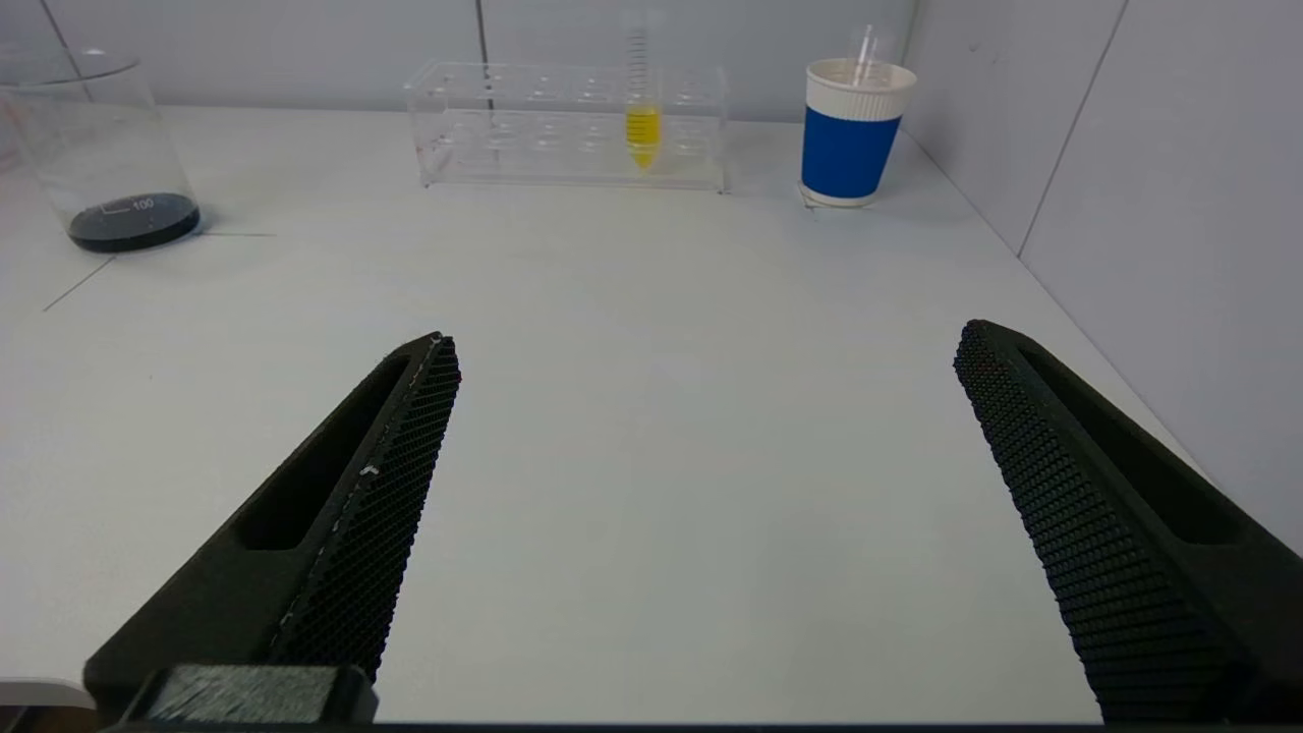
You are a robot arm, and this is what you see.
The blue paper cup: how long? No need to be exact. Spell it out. nine centimetres
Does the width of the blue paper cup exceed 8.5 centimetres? no
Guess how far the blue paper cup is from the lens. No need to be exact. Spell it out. forty-five centimetres
